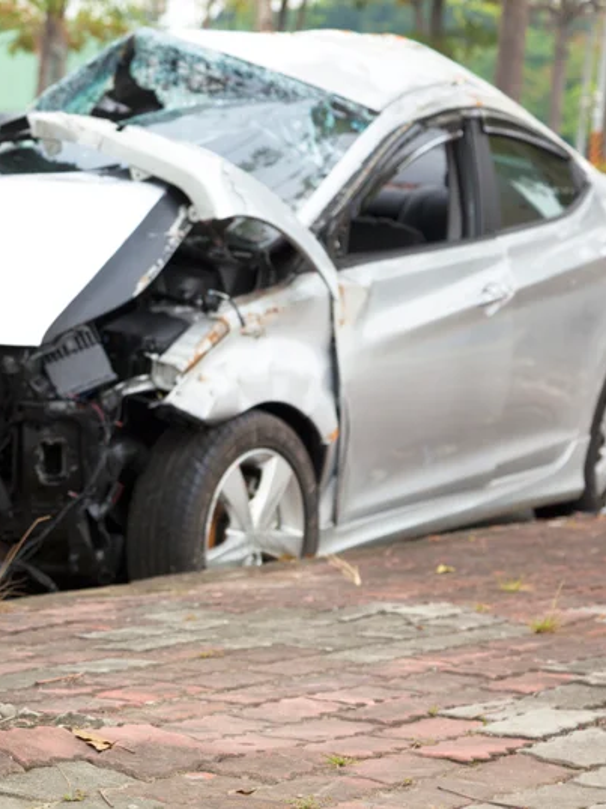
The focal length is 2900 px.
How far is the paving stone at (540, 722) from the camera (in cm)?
646.5
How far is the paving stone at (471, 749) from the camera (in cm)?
608.9
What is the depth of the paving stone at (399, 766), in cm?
580.4
